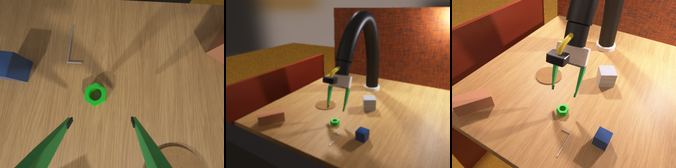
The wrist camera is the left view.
the hex key at column 69, row 49-the nut at column 89, row 91 closer to camera	The nut
farther from lens, the cube at column 14, row 67 or the surface at column 201, row 72	The surface at column 201, row 72
which farther the surface at column 53, row 112 or the surface at column 56, row 34	The surface at column 56, row 34
distance camera to the surface at column 125, row 43	7.4 inches
the surface at column 103, row 17 distance from viewpoint	7.8 inches
the surface at column 201, row 82 distance to camera	6.9 inches
line length the nut at column 89, row 91 to the hex key at column 69, row 49	3.6 inches
depth at the surface at column 88, row 75	7.0 inches
